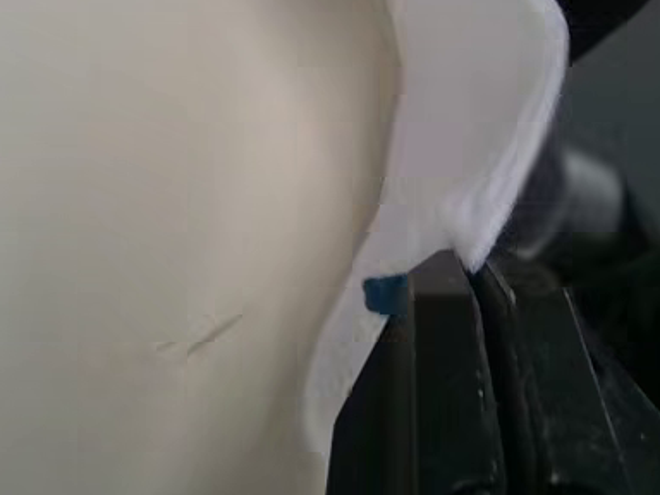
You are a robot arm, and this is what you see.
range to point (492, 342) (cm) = 7.2
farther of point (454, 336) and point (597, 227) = point (597, 227)
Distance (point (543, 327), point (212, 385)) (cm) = 10.3
